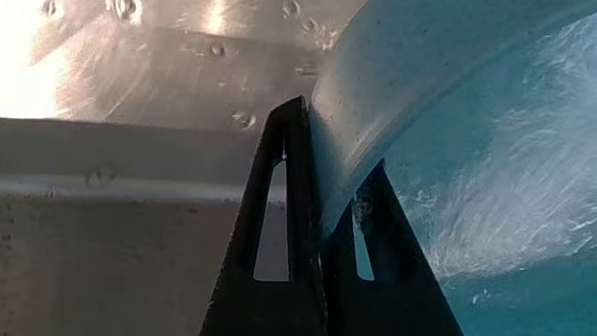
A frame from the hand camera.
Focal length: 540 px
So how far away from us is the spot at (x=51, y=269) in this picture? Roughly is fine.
30 cm
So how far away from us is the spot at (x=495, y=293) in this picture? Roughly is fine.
18 cm
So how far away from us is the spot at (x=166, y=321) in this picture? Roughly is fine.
30 cm
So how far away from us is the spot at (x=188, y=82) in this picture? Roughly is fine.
33 cm
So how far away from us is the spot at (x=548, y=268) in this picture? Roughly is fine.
18 cm
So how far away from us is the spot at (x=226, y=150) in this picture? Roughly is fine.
36 cm
